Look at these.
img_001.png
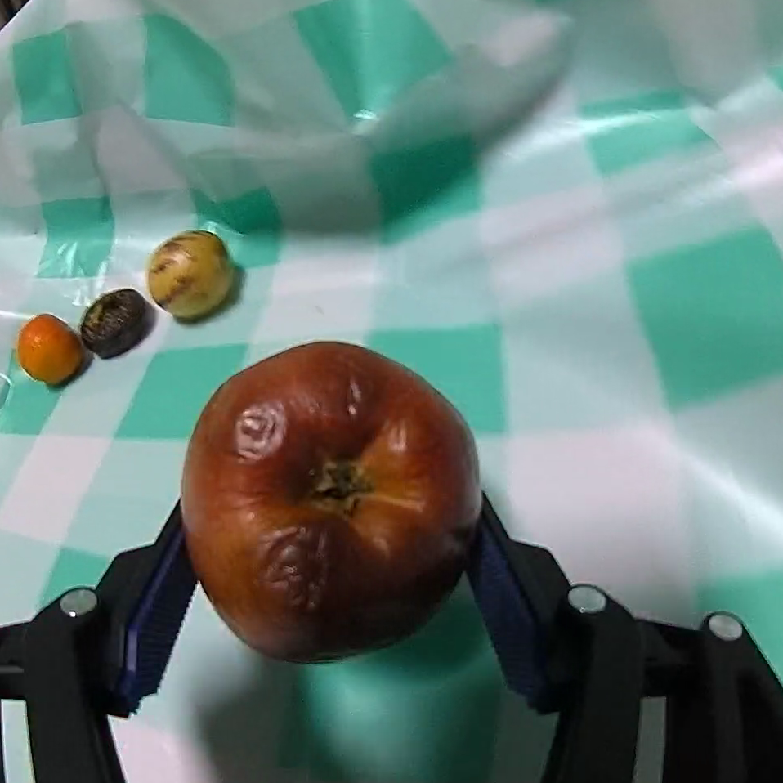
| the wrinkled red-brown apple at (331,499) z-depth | 91 millimetres |
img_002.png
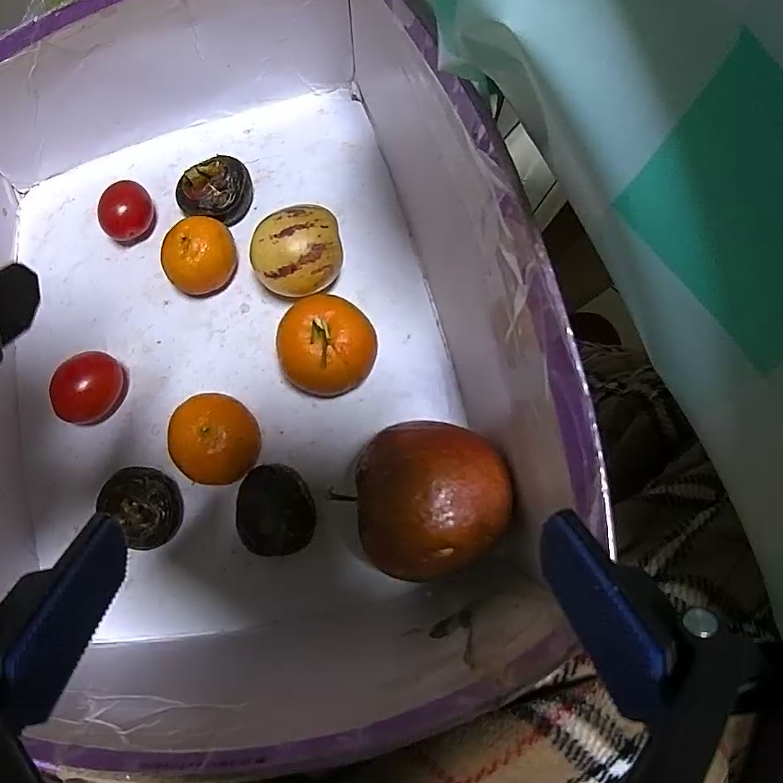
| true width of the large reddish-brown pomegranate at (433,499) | 57 millimetres |
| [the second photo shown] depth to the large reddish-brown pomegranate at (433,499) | 164 millimetres |
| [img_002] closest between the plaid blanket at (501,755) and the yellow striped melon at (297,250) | the plaid blanket |
